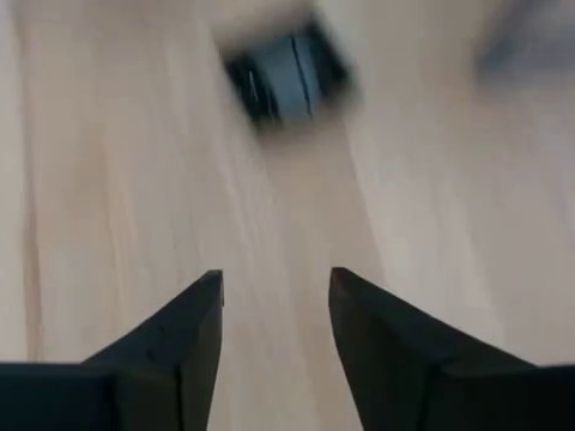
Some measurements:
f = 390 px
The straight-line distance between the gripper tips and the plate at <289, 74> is 0.142m.
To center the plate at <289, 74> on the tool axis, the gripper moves 0.018m right and 0.054m up.
